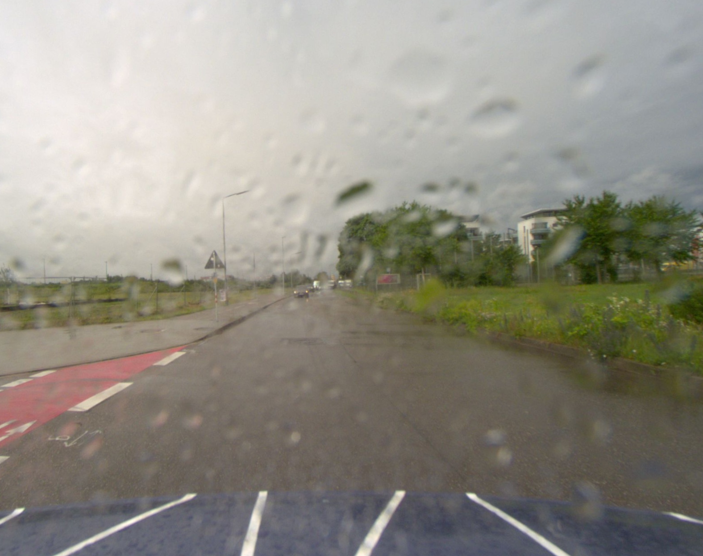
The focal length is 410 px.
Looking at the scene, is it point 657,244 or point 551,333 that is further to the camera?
point 657,244

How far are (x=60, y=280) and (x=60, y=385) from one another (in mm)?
11140

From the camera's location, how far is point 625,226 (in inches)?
1680

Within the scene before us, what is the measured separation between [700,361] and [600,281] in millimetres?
42216

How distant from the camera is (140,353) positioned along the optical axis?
9.07m

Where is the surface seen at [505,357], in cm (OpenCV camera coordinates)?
(375, 204, 1153)

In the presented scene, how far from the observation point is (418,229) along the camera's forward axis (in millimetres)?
34361

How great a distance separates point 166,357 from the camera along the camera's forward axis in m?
8.74

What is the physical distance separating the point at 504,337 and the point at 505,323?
36 centimetres

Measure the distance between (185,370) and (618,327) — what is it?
790 cm

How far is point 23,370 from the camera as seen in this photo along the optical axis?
23.1ft

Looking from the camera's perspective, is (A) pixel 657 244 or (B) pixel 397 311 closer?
(B) pixel 397 311

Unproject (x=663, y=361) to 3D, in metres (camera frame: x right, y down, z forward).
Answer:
(4.34, 1.23, 7.01)

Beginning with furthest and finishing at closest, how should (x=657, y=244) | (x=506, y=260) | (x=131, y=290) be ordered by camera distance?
(x=657, y=244), (x=506, y=260), (x=131, y=290)

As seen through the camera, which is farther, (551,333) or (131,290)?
(131,290)

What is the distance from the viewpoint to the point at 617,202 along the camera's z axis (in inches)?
1714

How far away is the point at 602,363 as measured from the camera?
26.2 ft

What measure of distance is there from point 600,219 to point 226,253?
35.0m

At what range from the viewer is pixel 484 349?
505 inches

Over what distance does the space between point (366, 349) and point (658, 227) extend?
179 ft

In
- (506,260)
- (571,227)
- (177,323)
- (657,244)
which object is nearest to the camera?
(177,323)

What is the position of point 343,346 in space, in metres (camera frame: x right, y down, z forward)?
(-0.32, 1.78, 10.78)

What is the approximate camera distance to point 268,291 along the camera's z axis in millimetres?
76221
